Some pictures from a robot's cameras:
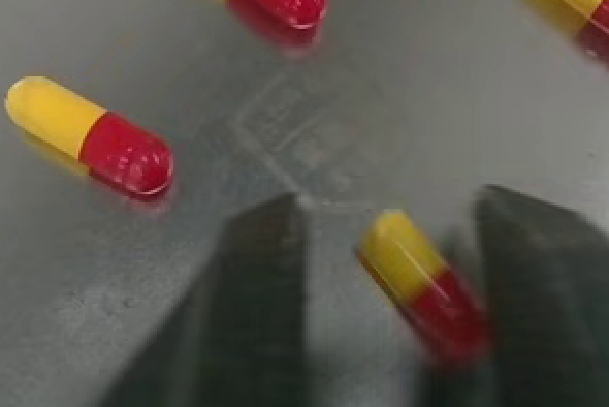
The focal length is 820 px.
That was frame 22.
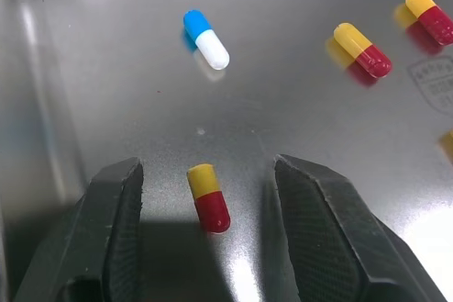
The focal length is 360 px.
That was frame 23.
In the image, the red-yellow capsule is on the right.
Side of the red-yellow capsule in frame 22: left.
